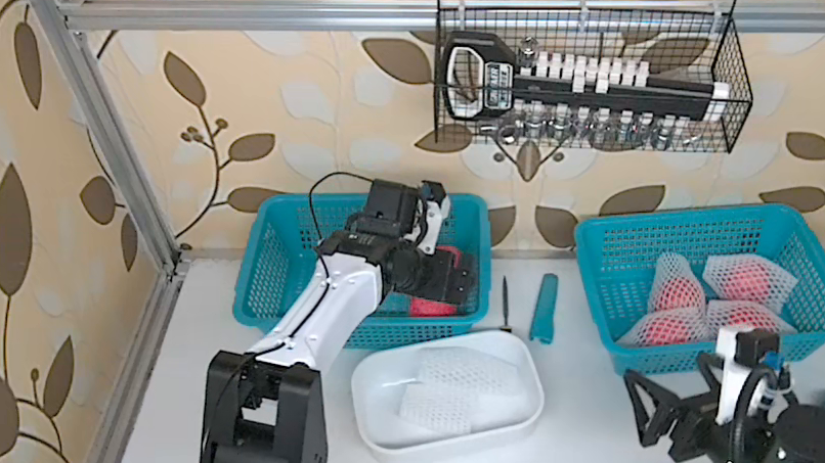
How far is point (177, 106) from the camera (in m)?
1.060
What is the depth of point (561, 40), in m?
0.948
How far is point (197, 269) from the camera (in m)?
1.234
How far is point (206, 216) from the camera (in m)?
1.219
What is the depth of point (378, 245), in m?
0.787
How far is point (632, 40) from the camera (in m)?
0.954
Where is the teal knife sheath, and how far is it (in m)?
(540, 328), 1.140 m
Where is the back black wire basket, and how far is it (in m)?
(524, 58), 0.819 m
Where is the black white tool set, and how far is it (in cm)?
(483, 77), 85.1 cm
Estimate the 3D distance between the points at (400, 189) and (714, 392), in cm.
39.8
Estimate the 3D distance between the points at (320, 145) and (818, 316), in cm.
75.8
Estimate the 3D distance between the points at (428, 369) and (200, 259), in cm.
49.4
